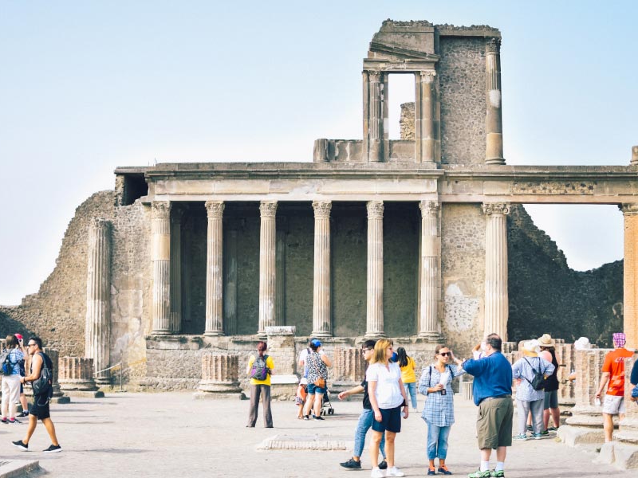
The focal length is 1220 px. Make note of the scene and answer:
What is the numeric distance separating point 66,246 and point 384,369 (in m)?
28.8

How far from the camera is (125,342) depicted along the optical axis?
3712cm

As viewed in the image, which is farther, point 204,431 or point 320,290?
point 320,290

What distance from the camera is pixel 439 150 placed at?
1457 inches

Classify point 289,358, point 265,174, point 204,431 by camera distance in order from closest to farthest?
point 204,431 → point 289,358 → point 265,174

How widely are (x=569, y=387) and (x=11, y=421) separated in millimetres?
9665

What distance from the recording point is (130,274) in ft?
122

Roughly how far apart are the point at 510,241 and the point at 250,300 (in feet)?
32.2

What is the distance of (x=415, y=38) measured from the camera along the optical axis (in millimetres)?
36991

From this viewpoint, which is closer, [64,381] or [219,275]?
[64,381]

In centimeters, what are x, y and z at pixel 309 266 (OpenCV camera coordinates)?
(-29, 88, 3919)

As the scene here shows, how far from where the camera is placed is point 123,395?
107 feet

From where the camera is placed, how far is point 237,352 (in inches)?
1383

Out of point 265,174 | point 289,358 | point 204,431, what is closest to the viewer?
point 204,431

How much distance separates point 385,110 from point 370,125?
639mm

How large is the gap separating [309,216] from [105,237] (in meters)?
6.66

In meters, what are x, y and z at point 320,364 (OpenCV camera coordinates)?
(0.04, 2.31, 22.50)

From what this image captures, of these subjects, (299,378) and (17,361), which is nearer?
(17,361)

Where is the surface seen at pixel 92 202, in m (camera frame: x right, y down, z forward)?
(-7.50, -1.20, 40.57)

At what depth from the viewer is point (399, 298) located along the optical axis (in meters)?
38.8

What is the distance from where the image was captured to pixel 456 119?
123 ft

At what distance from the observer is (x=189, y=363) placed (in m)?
35.3

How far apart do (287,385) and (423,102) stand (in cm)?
1205
